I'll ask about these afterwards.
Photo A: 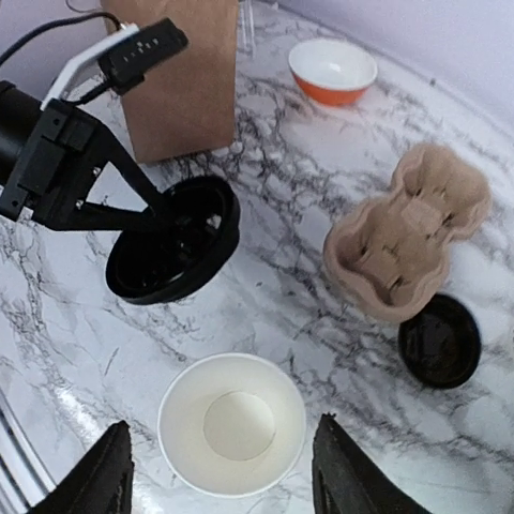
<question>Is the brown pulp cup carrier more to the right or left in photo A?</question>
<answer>right</answer>
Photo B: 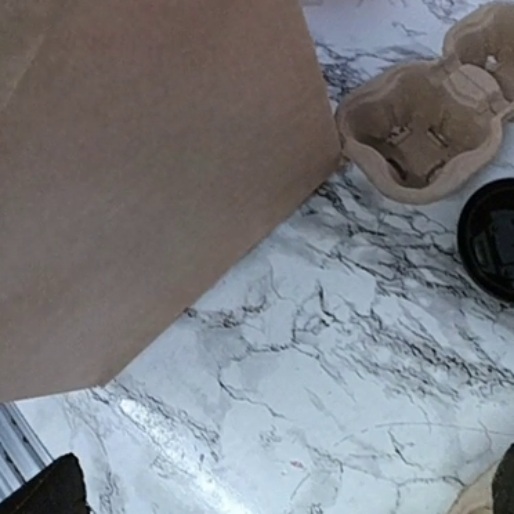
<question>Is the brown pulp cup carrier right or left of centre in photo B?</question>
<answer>right</answer>
